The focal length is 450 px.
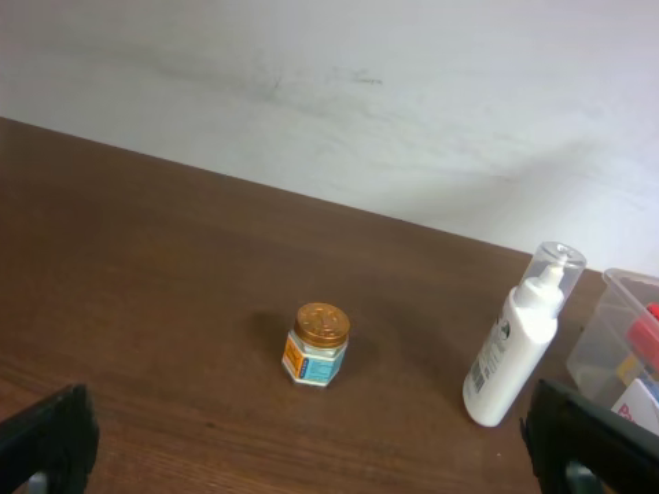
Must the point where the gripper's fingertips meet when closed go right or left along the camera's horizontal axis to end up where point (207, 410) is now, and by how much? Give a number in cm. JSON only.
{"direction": "left", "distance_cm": 7.7}

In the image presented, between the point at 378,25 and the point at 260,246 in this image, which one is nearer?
the point at 260,246

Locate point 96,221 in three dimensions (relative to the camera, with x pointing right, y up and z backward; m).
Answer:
(-0.246, 0.027, -0.461)

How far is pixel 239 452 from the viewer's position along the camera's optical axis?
0.272 m

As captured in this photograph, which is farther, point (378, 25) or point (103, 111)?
point (103, 111)

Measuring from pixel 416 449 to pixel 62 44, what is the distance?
0.658 meters

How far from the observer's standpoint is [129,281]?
0.389 meters

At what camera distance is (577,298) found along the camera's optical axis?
55.1 centimetres

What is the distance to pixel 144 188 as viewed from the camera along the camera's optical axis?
21.70 inches

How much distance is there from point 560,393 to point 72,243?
0.443 meters

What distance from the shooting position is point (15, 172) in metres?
0.518

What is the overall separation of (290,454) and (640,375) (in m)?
0.268

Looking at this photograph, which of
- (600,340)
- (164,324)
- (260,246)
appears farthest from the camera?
(260,246)

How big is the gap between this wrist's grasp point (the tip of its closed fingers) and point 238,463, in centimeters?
20.3

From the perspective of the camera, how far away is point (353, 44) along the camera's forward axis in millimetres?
549

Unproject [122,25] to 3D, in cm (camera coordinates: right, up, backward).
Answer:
(-27.0, 29.0, -57.1)

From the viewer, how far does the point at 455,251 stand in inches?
23.15

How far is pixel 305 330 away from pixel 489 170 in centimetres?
40.3

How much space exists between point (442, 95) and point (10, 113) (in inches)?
24.64

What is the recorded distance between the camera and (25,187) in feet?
1.610

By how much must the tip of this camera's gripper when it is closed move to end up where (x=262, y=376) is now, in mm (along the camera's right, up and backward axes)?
(-46, -63, -235)

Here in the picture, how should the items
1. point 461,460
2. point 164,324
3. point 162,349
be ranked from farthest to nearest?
point 164,324
point 162,349
point 461,460

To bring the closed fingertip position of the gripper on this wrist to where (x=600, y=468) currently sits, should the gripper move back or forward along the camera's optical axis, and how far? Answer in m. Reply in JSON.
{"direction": "back", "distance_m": 0.022}

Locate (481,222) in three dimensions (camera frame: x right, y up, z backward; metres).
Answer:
(0.213, 0.034, -0.634)

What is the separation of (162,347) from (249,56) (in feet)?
1.312

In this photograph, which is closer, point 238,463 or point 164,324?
point 238,463

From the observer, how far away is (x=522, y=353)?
0.299m
